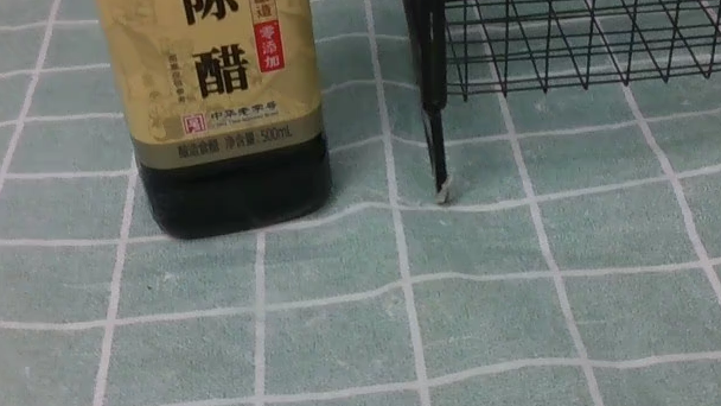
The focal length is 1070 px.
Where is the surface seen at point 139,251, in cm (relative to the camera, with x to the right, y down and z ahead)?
(-7.6, 1.7, 36.6)

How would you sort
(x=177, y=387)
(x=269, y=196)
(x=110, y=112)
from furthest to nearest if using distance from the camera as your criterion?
(x=110, y=112) > (x=269, y=196) > (x=177, y=387)

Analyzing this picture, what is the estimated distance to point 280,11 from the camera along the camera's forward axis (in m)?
0.322

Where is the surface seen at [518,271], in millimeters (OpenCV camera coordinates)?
(51, 22, 344)

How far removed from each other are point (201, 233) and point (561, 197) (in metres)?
0.125

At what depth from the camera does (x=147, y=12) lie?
313 mm

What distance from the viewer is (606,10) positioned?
469 millimetres

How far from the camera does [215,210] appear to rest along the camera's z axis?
0.361 meters

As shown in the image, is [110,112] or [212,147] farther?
[110,112]

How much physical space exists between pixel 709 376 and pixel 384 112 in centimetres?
17.0

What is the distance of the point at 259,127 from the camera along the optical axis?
344mm

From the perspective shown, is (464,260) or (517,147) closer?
(464,260)

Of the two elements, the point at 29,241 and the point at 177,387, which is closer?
the point at 177,387

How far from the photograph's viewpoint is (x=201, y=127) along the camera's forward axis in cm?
33.9

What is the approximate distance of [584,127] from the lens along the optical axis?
40.3 cm

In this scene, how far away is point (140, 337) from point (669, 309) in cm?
16.4

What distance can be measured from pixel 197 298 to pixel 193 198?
3.4 cm

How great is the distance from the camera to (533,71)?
1.430ft

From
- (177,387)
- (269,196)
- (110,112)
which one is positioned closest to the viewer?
(177,387)

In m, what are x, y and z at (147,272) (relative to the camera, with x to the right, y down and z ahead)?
(-0.071, 0.023, 0.357)

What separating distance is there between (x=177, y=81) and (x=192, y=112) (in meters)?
0.012

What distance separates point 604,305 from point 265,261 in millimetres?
111

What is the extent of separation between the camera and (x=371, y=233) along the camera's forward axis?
1.192ft
